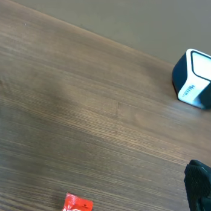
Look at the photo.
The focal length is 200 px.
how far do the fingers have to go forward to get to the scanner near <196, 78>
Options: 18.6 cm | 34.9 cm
34.9 cm
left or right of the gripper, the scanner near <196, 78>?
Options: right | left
right
